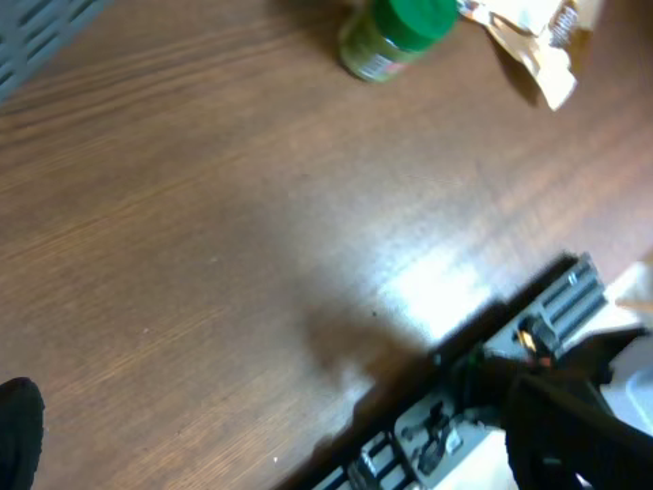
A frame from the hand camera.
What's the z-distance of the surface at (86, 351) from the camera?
29.4 centimetres

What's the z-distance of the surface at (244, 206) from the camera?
35.4 centimetres

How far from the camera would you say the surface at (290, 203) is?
37.2 centimetres

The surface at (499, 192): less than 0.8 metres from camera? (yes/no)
yes

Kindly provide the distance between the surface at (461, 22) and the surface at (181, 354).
43.1 centimetres

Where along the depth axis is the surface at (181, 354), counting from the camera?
32.2 centimetres

